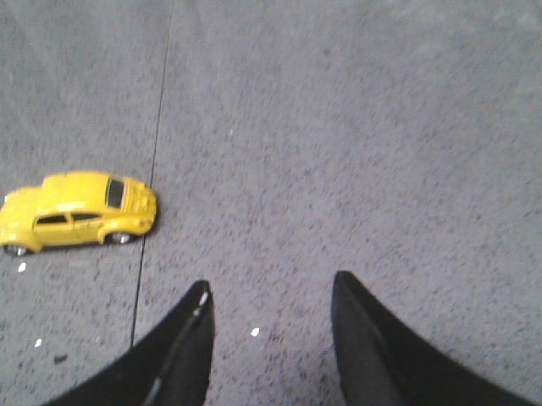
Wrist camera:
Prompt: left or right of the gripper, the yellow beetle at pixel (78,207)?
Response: Hmm, left.

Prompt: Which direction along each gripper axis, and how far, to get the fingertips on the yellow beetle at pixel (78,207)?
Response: It's 0.126 metres left, 0.032 metres down and 0.149 metres forward in the gripper's frame.

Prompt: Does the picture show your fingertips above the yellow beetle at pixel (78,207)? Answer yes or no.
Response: No.

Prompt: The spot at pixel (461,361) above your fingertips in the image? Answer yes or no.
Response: No.

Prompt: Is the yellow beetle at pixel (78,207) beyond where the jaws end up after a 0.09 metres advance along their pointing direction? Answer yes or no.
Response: yes

